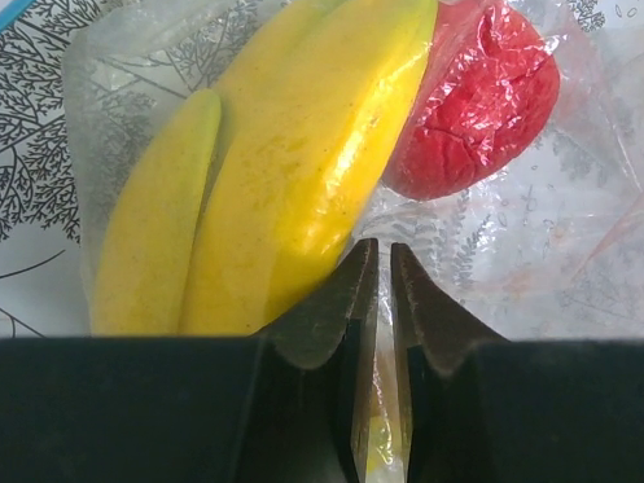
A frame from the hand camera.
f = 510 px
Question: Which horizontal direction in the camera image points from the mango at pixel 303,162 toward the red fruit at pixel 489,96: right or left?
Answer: right

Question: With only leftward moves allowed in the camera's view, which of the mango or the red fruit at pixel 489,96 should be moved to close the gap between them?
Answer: the red fruit

